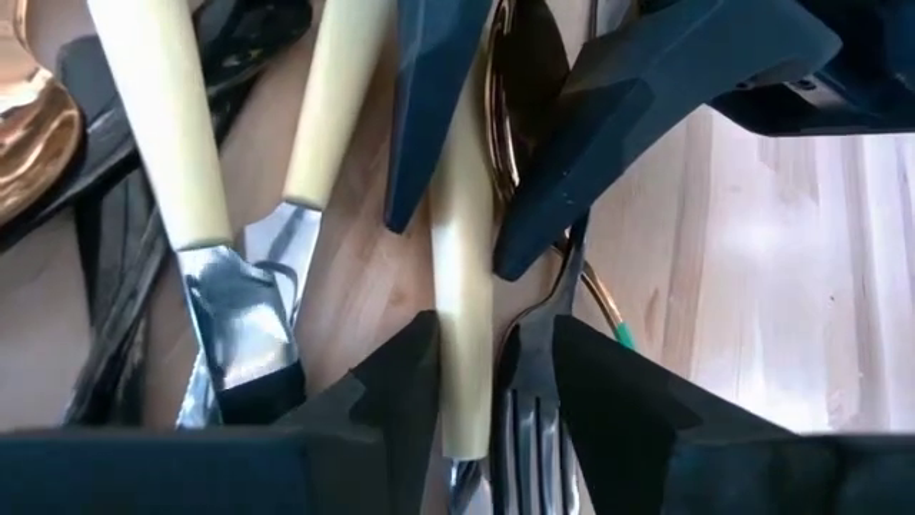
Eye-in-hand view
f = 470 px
(1) With depth held fixed, what translation aligns the gripper with the fork stem at (541, 356)? [meters] No need to be exact. Answer in JSON. Use signs: + is right and up.
Solution: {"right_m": 0.01, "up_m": -0.01}
(2) Estimate depth: the fork stem at (541, 356). [meters] No need to be exact. Answer in JSON.
Solution: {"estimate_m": 0.12}
